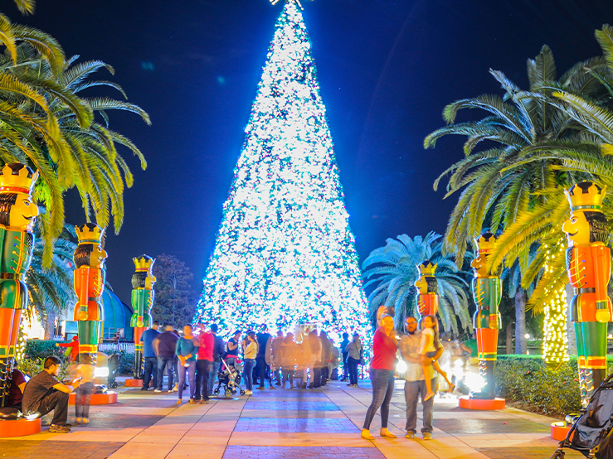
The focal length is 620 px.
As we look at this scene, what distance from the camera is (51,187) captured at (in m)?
12.1

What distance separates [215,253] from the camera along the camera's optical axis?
20.9 m

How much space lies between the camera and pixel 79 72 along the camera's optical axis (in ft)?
53.1

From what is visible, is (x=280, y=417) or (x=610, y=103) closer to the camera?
(x=280, y=417)

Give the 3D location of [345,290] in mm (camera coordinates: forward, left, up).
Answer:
(20474, -1283, -2005)

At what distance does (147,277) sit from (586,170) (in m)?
12.1

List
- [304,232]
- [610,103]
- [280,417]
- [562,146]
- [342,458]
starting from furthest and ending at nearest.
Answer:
[304,232], [610,103], [562,146], [280,417], [342,458]

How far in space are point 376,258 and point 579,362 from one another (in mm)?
28620

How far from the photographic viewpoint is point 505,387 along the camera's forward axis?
14517mm

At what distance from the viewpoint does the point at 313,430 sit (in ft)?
30.9

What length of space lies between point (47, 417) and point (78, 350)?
2198mm

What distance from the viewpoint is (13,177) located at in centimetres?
907

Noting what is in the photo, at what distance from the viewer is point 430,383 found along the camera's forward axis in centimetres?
924

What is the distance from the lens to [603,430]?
648 cm

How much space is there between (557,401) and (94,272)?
372 inches

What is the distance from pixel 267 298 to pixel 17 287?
37.3 feet

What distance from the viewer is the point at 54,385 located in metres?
8.80

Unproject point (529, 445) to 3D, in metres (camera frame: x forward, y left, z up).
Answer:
(8.27, -2.95, -2.86)

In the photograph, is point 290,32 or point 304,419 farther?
point 290,32

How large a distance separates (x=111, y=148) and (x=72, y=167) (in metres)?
3.18

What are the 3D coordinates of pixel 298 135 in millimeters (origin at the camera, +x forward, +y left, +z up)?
(20455, 275, 3111)

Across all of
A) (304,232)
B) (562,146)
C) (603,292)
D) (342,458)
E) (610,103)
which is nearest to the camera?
(342,458)

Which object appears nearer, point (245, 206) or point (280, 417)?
point (280, 417)
